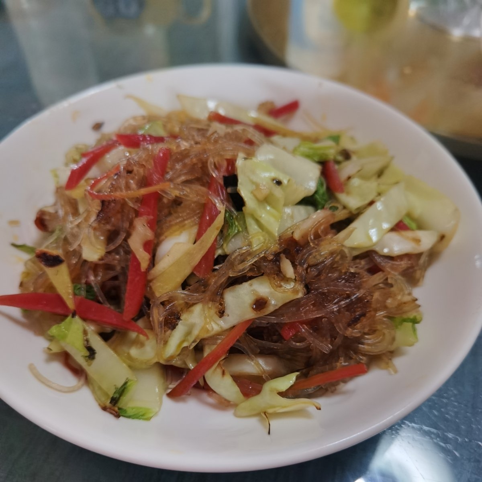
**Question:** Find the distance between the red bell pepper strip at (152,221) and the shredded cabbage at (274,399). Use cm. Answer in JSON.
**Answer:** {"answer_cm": 9.1}

